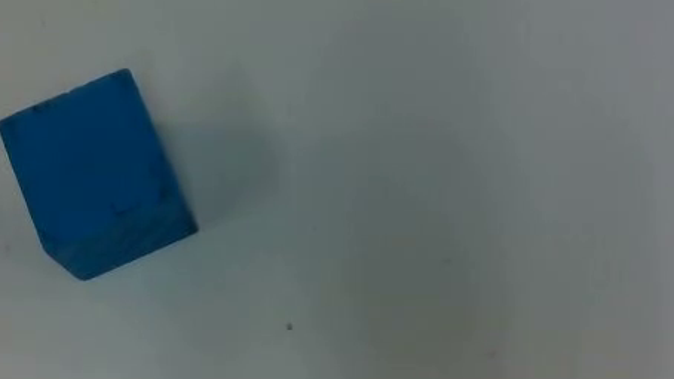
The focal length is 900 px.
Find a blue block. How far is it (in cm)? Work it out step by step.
Pixel: (106, 202)
Endpoints: (59, 96), (130, 260)
Size in pixels = √((130 − 59)² + (260 − 96)²) = 179 px
Actual size ≈ 6.4 cm
Depth = focal length × actual size ÷ size in pixels = 900 × 6.4 ÷ 179 = 32.2 cm
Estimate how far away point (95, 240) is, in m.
0.303
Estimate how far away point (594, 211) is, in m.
0.334
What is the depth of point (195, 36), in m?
0.364
